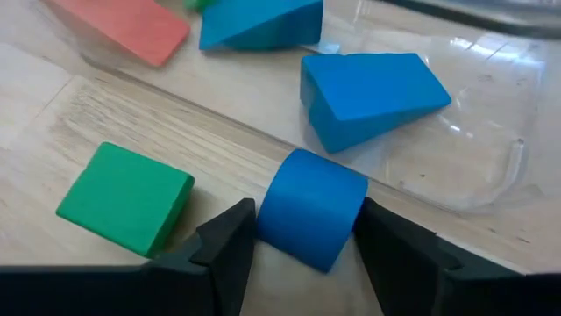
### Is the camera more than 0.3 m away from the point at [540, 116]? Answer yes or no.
No.

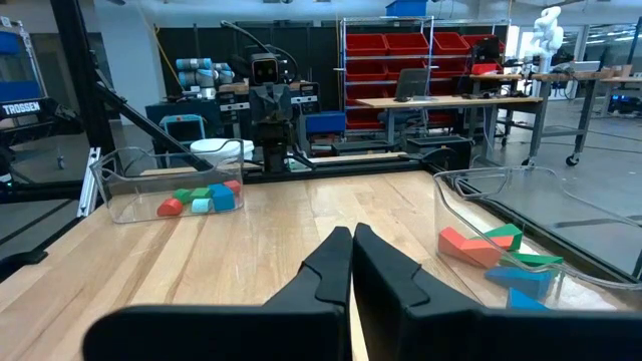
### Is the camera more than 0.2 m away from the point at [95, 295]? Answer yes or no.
Yes.

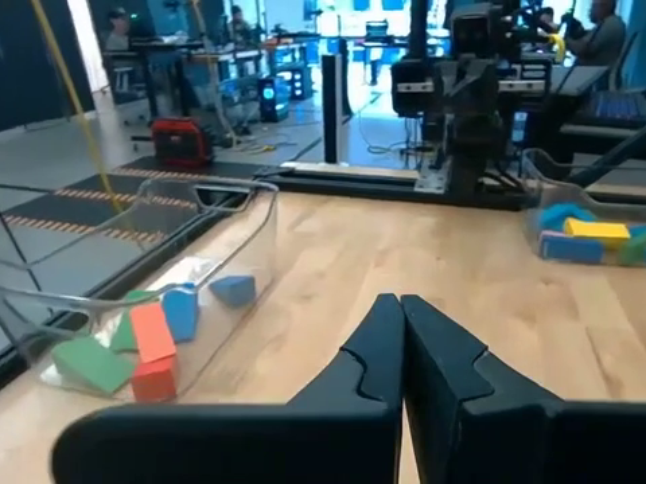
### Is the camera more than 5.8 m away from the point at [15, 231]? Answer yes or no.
No.

